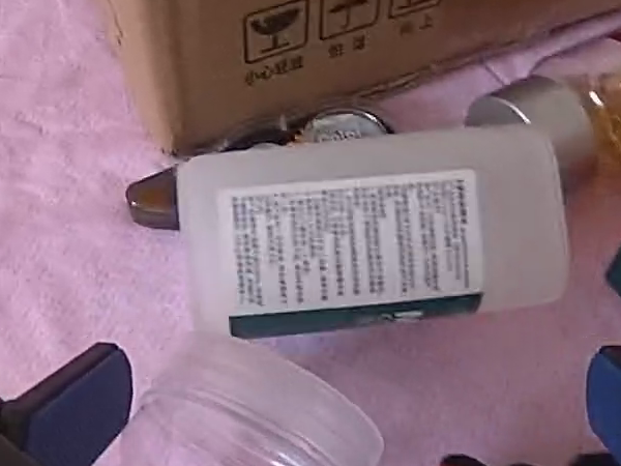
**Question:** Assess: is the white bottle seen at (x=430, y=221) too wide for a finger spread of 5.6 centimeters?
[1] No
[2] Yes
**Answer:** 1

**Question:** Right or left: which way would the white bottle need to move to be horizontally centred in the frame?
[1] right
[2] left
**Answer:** 2

